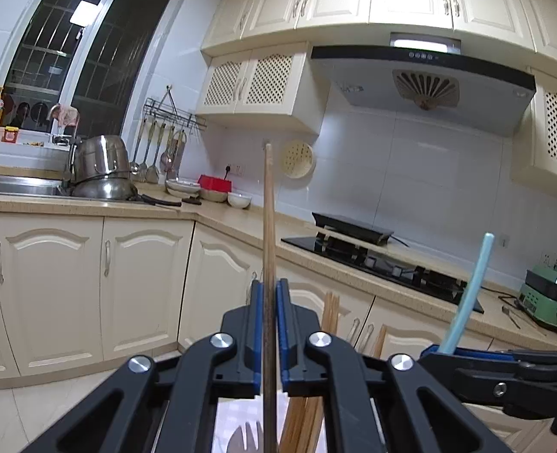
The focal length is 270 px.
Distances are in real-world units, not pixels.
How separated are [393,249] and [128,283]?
1035 millimetres

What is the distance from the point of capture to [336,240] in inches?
39.42

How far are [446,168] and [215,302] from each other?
1.236 metres

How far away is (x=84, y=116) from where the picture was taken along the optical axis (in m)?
1.074

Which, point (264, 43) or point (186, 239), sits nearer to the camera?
point (186, 239)

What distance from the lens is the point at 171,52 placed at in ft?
4.182

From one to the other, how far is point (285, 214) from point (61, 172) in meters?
1.284

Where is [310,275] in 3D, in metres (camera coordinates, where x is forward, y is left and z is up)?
(0.838, -0.102, -0.156)

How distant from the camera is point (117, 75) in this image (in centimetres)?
114.0

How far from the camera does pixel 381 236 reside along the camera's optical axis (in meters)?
0.849

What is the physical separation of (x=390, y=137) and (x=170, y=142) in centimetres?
128.2

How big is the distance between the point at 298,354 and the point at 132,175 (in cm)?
157.6

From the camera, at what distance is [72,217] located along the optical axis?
0.678m

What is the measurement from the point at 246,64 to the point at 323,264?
4.051 feet

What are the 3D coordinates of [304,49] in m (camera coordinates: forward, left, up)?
(1.124, -0.140, 0.897)

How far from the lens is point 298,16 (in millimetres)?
1013

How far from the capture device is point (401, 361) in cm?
6.8

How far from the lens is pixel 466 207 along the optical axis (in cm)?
102.2

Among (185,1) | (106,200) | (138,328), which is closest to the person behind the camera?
(106,200)

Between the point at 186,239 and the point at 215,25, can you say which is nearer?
the point at 186,239

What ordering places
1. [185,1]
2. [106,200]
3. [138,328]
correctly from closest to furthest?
[106,200]
[138,328]
[185,1]

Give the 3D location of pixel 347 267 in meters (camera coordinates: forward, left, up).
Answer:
(0.815, -0.219, -0.129)
